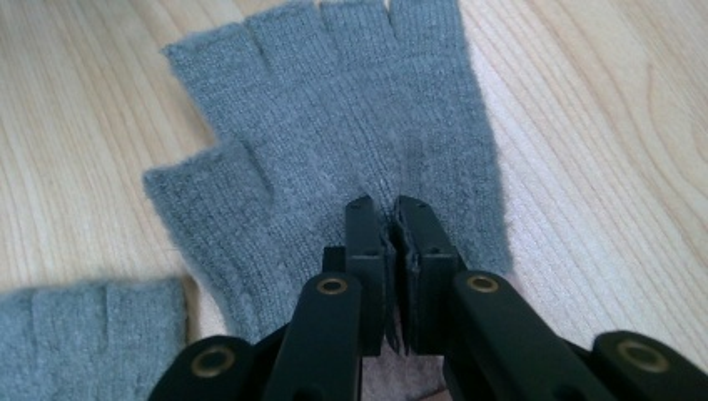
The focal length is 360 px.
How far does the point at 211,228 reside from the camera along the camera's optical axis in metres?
0.094

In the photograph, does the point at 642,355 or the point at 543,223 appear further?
the point at 543,223

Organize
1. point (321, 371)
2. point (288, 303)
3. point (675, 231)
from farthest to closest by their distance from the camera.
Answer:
point (675, 231) > point (288, 303) > point (321, 371)

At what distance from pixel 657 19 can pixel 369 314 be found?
14.4 centimetres

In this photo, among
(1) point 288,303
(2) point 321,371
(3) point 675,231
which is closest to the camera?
(2) point 321,371

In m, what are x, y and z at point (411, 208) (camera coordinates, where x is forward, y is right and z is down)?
(0.089, 0.014, 0.002)

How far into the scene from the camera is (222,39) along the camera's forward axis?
10.8 cm

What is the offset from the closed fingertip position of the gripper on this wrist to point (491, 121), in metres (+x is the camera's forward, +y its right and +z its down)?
(0.004, 0.036, -0.032)

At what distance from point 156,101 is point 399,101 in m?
0.086

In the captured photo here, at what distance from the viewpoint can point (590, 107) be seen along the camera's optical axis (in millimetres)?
122

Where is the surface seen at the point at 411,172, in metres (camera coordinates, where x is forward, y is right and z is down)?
(0.097, 0.016, -0.007)

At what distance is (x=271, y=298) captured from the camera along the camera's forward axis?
0.306 ft

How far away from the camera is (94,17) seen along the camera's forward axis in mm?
133

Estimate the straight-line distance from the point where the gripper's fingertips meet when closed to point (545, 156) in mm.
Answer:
59

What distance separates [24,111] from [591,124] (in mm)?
196

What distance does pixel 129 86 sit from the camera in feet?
0.419

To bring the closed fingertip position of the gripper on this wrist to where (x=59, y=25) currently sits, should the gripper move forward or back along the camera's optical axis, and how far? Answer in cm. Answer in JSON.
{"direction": "forward", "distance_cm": 2.0}

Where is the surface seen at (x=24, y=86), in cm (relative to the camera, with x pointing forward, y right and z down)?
(12.9, -11.8, -4.1)

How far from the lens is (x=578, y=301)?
0.112 metres

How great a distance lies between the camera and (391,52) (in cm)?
10.6

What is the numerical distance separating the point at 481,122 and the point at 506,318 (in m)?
0.064

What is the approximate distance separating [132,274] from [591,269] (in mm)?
146

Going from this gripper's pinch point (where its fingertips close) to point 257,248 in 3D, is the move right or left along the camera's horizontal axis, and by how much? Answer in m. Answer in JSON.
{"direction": "left", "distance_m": 0.034}

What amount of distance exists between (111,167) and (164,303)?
51 millimetres

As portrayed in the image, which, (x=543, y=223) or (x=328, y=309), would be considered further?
(x=543, y=223)

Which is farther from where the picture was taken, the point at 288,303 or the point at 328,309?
the point at 288,303

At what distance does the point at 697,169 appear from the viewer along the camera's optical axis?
11.7cm
